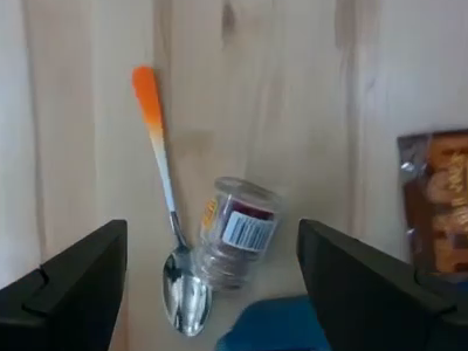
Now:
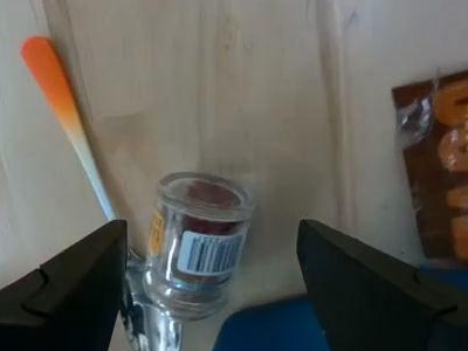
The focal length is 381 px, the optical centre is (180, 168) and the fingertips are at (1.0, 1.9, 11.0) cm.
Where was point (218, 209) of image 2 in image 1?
[259, 199]
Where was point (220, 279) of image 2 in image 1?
[251, 256]
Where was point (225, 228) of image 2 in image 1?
[261, 215]
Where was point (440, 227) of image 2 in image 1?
[426, 246]
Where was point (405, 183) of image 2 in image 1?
[402, 208]
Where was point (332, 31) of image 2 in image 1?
[357, 91]
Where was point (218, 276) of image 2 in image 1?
[251, 252]
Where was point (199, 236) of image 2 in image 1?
[242, 217]
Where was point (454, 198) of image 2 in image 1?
[438, 223]
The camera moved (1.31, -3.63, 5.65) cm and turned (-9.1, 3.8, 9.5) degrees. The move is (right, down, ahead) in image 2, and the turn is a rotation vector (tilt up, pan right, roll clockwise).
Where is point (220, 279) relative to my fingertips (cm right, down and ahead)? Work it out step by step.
Same point in image 1: (251, 256)
Lens distortion: small
Corrected for the turn = (251, 256) rotated by (9.1, -3.8, -9.5) degrees = (232, 183)
Disparity in y = 183 - 279 = -96 px
Pixels from centre = 183 - 168 = 15 px
Depth = (focal length * move down - pixels from centre * move ahead) / disparity = (381 * (-3.63) - 15 * 5.65) / (-96) = (-1383.03 - 84.75) / (-96) = -1467.78 / (-96) = 15.3 cm
Right of the camera = (x - centre x) * depth / focal length = (220 - 180) * 15.3 / 381 = 1.6 cm
Down from the camera = (y - centre y) * depth / focal length = (279 - 168) * 15.3 / 381 = 4.5 cm
Offset = (right, down, depth) - fingertips = (1.6, 4.5, 15.3) - (1.0, 1.9, 11.0) = (0.6, 2.6, 4.3) cm
If I closed now, would that point be between the fingertips? no
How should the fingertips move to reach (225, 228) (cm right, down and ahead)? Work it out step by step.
Same point in image 1: (261, 215)
Lens distortion: small
Corrected for the turn = (261, 215) rotated by (9.1, -3.8, -9.5) degrees = (236, 143)
Disparity in y = 143 - 228 = -85 px
Pixels from centre = 143 - 168 = -25 px
Depth = (focal length * move down - pixels from centre * move ahead) / disparity = (381 * (-3.63) - (-25) * 5.65) / (-85) = (-1383.03 - (-141.25)) / (-85) = -1241.78 / (-85) = 14.6 cm
Right of the camera = (x - centre x) * depth / focal length = (225 - 180) * 14.6 / 381 = 1.7 cm
Down from the camera = (y - centre y) * depth / focal length = (228 - 168) * 14.6 / 381 = 2.3 cm
Offset = (right, down, depth) - fingertips = (1.7, 2.3, 14.6) - (1.0, 1.9, 11.0) = (0.7, 0.4, 3.6) cm
If I closed now, would that point be between the fingertips? no
